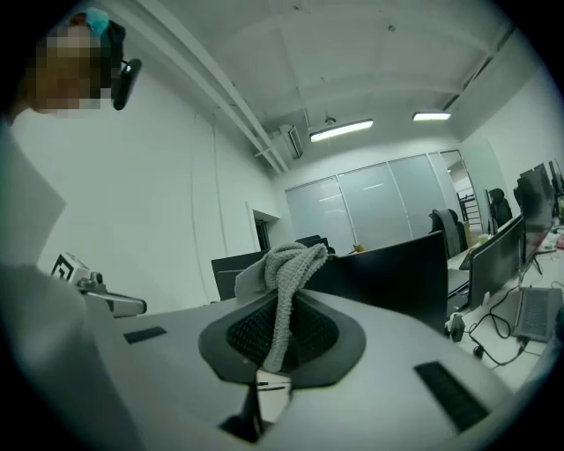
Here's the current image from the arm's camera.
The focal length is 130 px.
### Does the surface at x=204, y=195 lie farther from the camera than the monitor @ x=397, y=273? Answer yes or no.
yes

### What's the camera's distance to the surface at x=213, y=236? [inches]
From the viewpoint of this photo, the surface at x=213, y=236 is 42 inches away.

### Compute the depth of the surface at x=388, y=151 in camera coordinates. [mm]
The surface at x=388, y=151 is at a depth of 2293 millimeters.

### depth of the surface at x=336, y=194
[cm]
Looking through the camera, the surface at x=336, y=194 is about 263 centimeters away.

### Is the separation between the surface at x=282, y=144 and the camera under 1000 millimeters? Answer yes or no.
no

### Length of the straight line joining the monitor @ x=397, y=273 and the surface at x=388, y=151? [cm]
A straight line from the monitor @ x=397, y=273 to the surface at x=388, y=151 would be 342 centimeters long.

